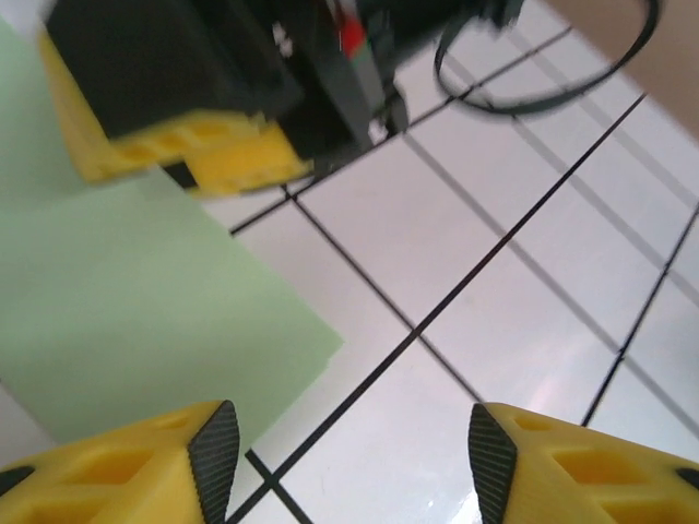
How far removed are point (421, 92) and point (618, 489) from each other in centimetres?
30.4

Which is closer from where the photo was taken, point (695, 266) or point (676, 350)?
point (676, 350)

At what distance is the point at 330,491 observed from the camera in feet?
0.593

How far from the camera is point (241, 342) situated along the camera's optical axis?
0.196m

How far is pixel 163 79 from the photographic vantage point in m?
0.098

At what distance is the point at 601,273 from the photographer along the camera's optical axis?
29.3cm

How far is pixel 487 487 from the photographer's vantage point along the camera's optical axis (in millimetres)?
86

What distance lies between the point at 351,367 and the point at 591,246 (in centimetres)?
20.5

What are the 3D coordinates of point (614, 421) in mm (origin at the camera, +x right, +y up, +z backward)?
(151, -89, -243)

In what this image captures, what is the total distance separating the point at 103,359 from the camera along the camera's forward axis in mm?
175

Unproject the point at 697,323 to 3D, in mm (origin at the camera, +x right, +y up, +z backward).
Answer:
(248, -42, -303)

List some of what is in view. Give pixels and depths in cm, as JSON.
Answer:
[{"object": "paper", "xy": [143, 296], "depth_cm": 19.1}]

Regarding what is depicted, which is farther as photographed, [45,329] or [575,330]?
[575,330]

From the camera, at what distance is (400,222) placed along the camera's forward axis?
25.7 centimetres

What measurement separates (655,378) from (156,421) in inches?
11.77

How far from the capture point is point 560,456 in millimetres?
67

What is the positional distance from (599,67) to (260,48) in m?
0.450

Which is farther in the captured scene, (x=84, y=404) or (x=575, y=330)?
(x=575, y=330)
